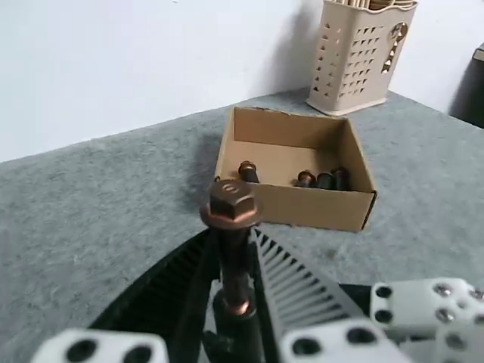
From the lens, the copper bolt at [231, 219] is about 11.5cm away.
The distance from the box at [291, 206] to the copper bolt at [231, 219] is 22.0cm.
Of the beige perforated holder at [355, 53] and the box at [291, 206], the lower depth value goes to the box.
